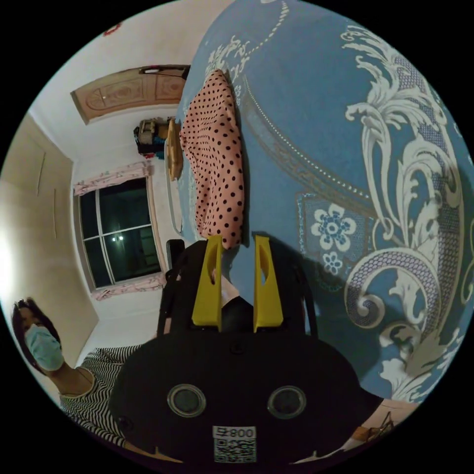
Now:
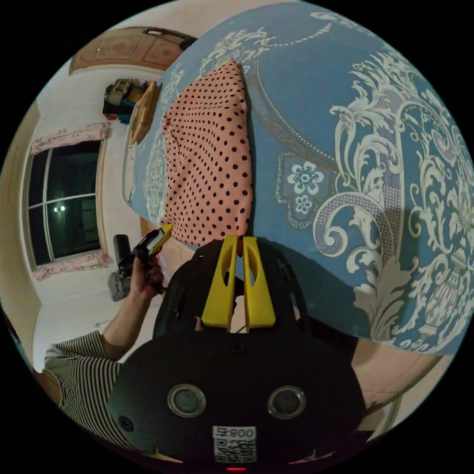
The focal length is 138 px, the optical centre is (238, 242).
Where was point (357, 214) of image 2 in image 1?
[401, 279]
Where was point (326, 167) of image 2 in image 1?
[358, 210]
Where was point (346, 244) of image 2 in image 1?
[382, 317]
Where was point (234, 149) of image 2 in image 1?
moved
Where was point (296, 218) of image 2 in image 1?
[325, 280]
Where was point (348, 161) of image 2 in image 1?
[389, 197]
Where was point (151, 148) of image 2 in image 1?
[188, 185]
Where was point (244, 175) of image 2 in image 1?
moved
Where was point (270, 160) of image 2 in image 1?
[288, 204]
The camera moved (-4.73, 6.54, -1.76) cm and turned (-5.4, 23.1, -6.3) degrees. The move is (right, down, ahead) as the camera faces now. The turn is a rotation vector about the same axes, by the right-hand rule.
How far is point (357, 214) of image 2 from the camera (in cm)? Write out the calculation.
In image 1: (401, 279)
Lens distortion: too large to triangulate
Depth ~ 12.2 cm
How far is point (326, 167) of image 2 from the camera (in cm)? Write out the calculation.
In image 1: (358, 210)
Lens distortion: too large to triangulate
Depth ~ 13.7 cm
